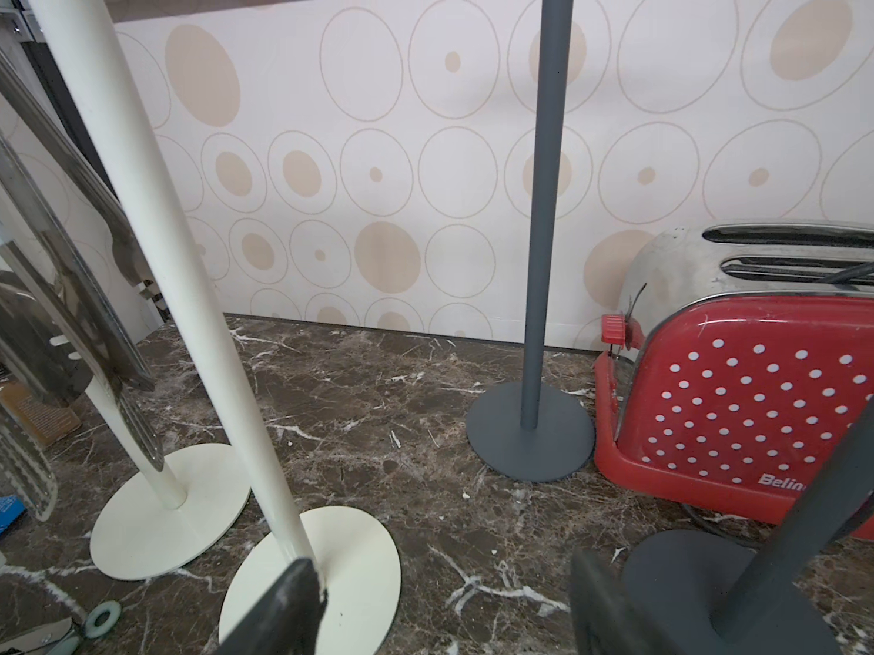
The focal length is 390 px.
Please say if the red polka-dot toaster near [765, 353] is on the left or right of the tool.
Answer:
right
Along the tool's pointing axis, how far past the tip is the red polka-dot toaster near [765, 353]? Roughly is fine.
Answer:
7 inches
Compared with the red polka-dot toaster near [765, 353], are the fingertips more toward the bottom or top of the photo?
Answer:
bottom
